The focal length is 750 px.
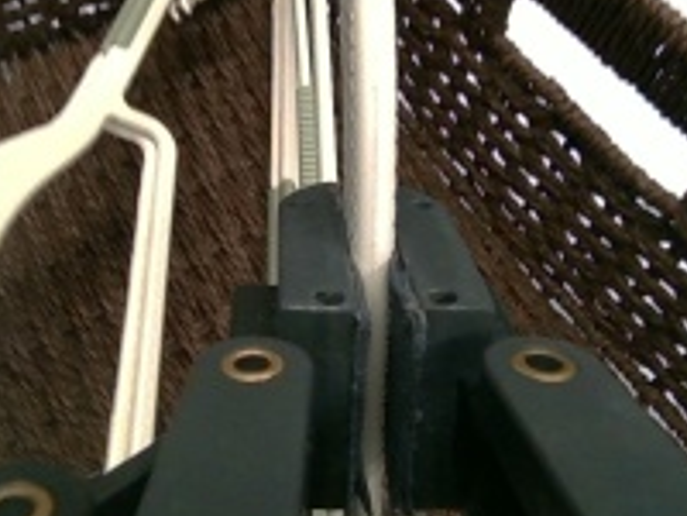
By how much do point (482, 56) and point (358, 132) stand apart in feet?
0.642

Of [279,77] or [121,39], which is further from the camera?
[279,77]

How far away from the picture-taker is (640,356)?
0.866ft

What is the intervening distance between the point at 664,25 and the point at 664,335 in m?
0.102

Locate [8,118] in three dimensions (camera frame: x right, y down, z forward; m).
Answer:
(-0.138, -0.057, 0.292)

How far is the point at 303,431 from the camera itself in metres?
0.064

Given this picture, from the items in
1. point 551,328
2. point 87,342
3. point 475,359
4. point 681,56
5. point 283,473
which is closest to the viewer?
point 283,473

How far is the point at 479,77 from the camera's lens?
273 mm

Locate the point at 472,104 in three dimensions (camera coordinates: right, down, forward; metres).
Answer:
(0.048, -0.058, 0.282)

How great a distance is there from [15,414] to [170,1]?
16.2 centimetres

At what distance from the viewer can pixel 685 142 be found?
211 millimetres

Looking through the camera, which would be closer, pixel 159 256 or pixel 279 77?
pixel 159 256

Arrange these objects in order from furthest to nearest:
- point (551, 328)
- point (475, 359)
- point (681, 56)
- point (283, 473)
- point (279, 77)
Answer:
point (279, 77) → point (551, 328) → point (681, 56) → point (475, 359) → point (283, 473)

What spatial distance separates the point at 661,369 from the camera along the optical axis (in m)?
0.259

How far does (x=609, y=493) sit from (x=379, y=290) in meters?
0.037

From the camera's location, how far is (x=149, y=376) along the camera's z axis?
0.215 m

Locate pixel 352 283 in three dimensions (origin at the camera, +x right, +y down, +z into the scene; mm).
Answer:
(1, 3, 85)

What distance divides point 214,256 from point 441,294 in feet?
0.671

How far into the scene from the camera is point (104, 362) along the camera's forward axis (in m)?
0.254

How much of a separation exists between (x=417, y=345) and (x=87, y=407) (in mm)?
195

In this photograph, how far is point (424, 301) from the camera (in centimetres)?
8.1

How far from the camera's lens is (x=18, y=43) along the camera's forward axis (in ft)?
1.005

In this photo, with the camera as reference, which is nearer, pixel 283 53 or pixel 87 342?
pixel 87 342
